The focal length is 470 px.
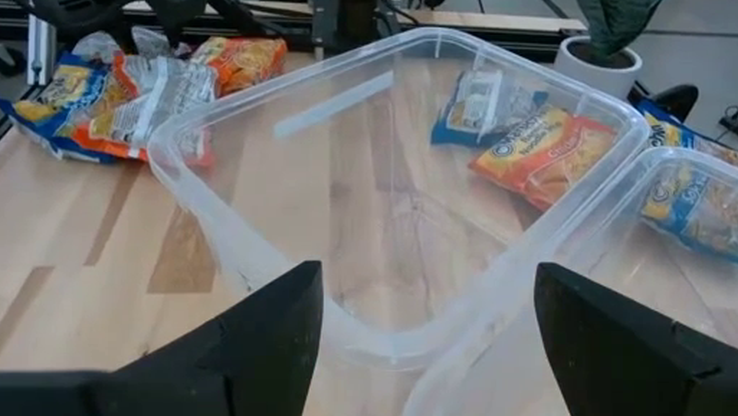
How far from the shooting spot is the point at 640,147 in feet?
0.870

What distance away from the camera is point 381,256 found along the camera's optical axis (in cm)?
39.2

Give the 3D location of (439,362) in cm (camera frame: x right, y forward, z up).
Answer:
(2.4, 16.0, -5.3)

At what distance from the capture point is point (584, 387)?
8.3 cm

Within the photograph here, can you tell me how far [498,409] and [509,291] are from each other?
0.153 metres

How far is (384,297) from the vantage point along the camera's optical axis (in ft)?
1.183

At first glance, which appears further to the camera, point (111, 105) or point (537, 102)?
point (111, 105)

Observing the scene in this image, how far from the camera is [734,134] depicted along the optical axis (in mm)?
2270

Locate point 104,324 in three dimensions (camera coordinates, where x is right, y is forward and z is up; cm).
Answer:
(-18.5, 33.3, -8.2)

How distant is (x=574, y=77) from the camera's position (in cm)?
53.5

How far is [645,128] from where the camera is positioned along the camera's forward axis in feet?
0.915

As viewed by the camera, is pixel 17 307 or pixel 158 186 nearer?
pixel 17 307

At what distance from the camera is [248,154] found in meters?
0.290

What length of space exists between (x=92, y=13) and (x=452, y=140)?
0.364 meters

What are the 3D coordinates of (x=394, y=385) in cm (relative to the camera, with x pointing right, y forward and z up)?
(0.9, 16.2, -6.1)

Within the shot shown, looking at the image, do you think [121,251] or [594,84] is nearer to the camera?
[121,251]

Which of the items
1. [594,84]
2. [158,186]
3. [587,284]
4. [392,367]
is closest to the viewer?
[587,284]

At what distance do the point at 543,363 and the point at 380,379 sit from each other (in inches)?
8.16

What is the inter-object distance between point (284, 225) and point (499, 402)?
224 millimetres

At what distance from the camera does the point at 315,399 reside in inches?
11.84

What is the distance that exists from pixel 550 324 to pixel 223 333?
6.5 cm

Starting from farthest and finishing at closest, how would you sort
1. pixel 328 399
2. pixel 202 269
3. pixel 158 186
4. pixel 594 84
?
pixel 594 84 > pixel 158 186 > pixel 202 269 > pixel 328 399

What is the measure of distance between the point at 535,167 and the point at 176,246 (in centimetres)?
31.9
